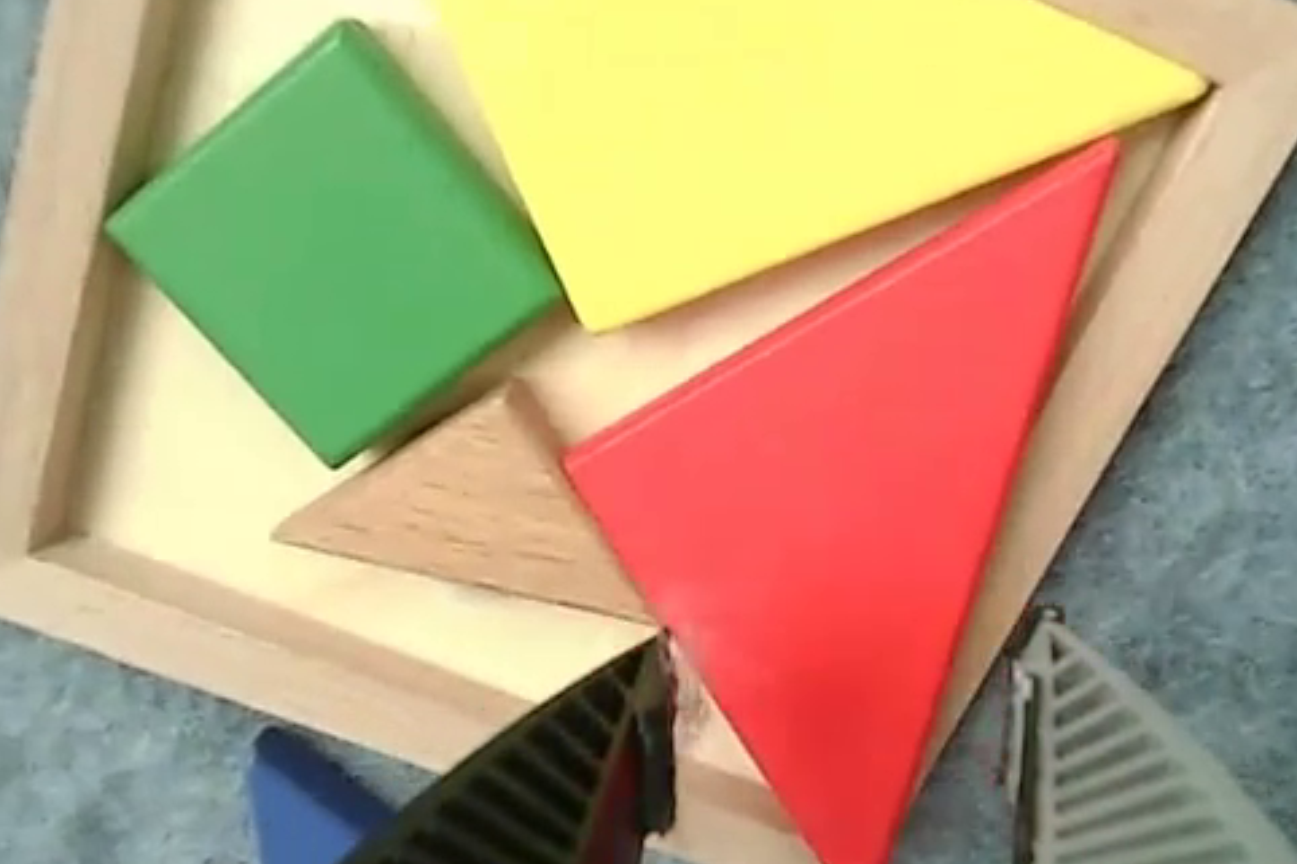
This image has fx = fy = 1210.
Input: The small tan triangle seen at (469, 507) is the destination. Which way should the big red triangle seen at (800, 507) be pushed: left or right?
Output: left
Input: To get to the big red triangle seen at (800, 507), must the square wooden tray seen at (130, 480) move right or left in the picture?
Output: right
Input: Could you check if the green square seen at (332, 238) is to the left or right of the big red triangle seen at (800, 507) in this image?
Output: left
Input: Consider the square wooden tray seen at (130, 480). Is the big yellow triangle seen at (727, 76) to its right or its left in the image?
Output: right
